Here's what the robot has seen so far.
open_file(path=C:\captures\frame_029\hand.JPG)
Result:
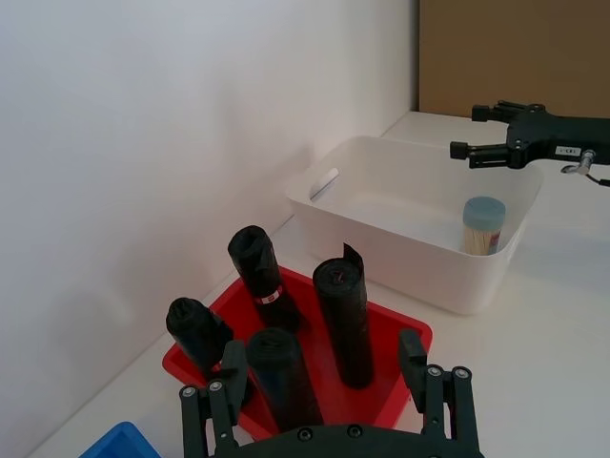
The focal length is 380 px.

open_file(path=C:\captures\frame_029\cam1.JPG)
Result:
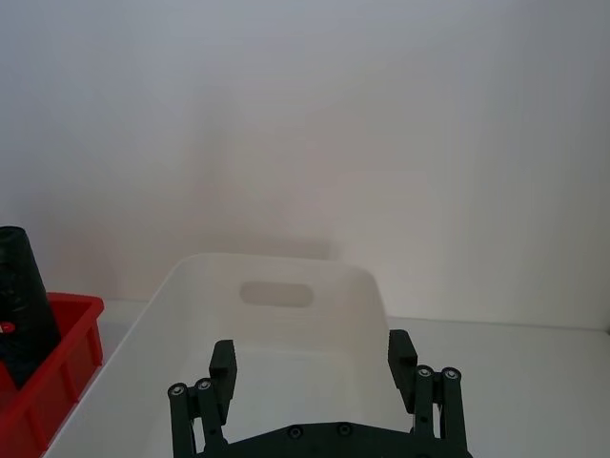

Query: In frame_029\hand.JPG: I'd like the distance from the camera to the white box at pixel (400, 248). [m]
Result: 0.438 m
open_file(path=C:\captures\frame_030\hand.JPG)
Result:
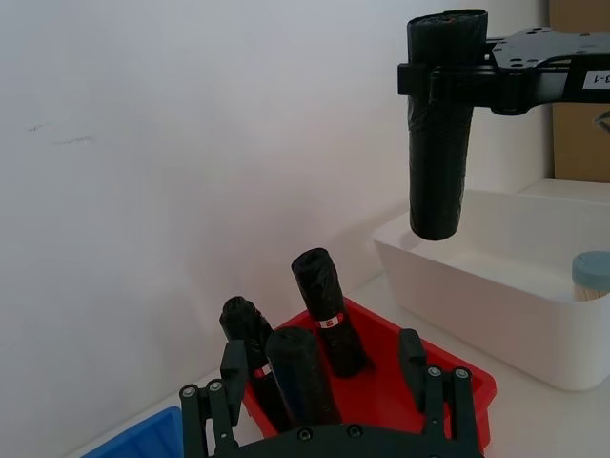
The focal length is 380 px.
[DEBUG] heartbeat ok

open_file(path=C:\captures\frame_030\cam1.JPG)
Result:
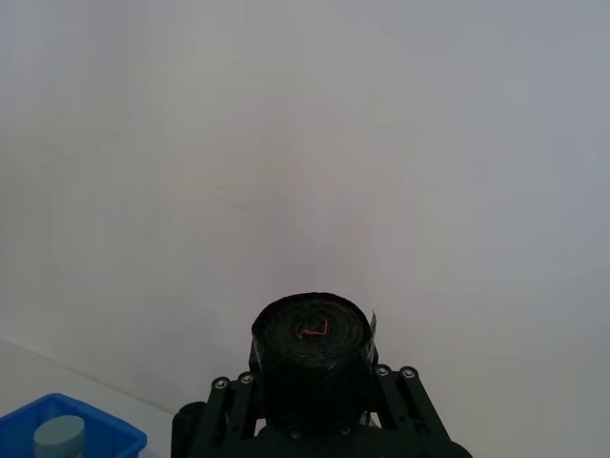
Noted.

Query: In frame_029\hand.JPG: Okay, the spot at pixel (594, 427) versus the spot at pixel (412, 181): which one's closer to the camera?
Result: the spot at pixel (594, 427)
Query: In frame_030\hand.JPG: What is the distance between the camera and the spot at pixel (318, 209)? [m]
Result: 0.582 m
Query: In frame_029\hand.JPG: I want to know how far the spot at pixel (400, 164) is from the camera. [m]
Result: 0.603 m
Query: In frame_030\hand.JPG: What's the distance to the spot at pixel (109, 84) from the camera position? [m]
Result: 0.419 m
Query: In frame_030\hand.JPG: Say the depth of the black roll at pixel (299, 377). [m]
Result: 0.278 m
